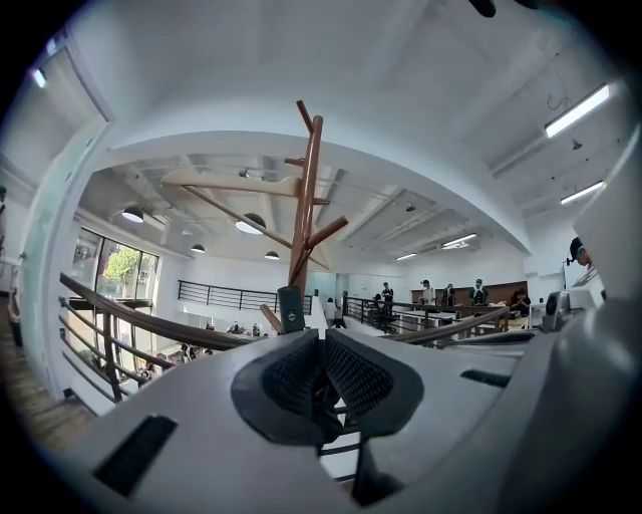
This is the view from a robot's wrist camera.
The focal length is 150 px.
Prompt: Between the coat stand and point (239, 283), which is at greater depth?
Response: point (239, 283)

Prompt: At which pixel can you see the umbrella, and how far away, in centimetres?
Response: I don't see the umbrella anywhere in the frame.

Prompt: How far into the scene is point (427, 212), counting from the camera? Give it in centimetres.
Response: 351 cm or so.

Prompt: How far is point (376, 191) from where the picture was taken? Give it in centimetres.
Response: Depth: 338 cm.

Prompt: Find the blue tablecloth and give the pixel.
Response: I can't spot any blue tablecloth.

